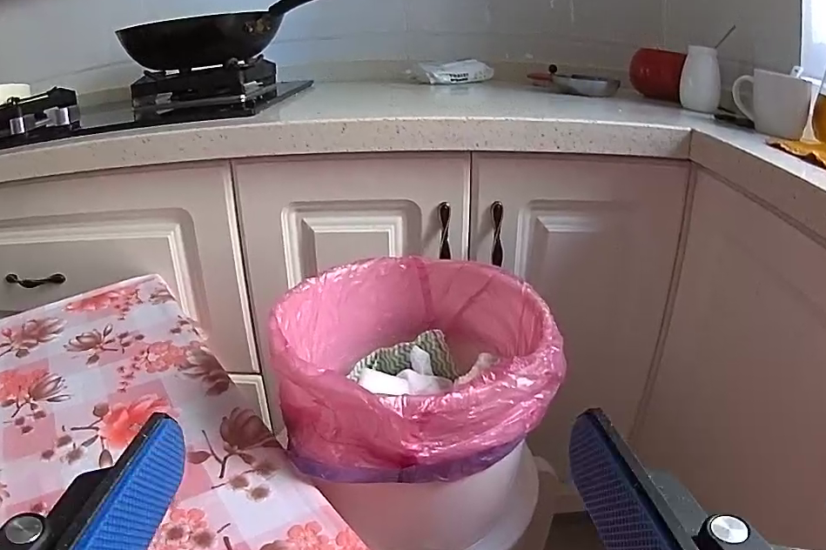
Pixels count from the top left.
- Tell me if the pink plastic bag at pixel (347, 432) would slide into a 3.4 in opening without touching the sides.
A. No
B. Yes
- A
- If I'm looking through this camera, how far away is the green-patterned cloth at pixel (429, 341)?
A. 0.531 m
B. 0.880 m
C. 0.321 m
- A
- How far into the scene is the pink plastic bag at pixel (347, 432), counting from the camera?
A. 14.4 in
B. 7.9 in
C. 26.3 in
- A
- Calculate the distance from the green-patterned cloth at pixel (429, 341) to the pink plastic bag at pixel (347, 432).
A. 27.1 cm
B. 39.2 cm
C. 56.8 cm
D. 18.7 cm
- D
